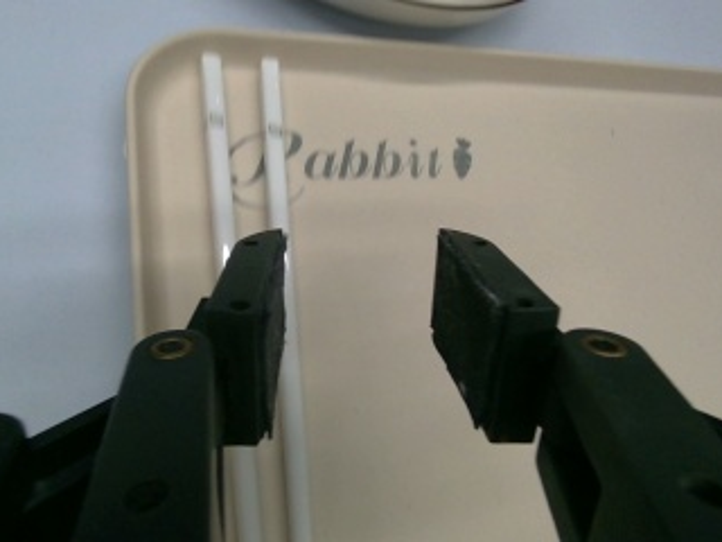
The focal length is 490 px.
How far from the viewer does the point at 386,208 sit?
17.8cm

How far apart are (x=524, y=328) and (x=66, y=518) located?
0.07 meters

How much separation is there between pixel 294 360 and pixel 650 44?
0.907 ft

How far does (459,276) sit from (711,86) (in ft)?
0.86

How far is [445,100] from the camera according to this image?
0.686 feet

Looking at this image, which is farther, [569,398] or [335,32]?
[335,32]

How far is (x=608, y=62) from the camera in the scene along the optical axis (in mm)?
238

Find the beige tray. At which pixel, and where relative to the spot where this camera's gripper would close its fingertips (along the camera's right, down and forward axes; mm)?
[583, 145], offset (97, -58, 115)

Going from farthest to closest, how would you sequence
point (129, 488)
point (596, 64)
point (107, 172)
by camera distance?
point (596, 64) → point (107, 172) → point (129, 488)

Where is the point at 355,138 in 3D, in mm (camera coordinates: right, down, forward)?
(-2, -50, 185)

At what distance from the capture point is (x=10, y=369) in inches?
4.77

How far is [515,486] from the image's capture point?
0.502ft

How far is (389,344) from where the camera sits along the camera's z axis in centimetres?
15.7

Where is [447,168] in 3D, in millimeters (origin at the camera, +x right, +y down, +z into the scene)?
(34, -40, 195)

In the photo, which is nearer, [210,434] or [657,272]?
[210,434]

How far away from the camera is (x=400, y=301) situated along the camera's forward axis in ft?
0.54

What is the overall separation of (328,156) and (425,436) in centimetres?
10.1

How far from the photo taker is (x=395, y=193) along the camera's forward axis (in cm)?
18.2
